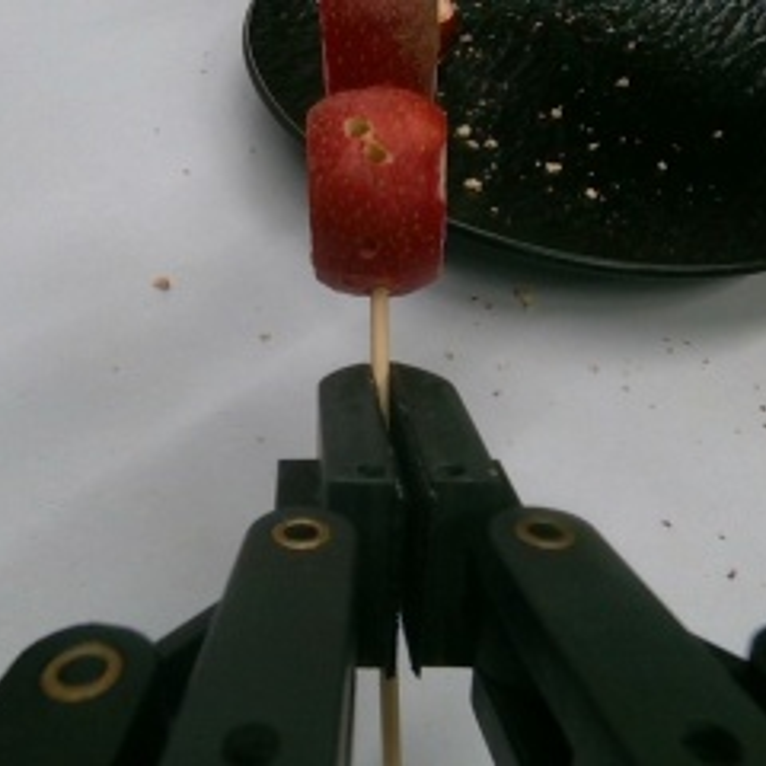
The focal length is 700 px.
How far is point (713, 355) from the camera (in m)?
0.181
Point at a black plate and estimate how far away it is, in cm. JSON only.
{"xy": [681, 148], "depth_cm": 21.9}
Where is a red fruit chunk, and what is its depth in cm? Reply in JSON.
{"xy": [375, 126], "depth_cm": 9.0}
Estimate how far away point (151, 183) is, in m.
0.208
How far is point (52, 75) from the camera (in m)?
0.239
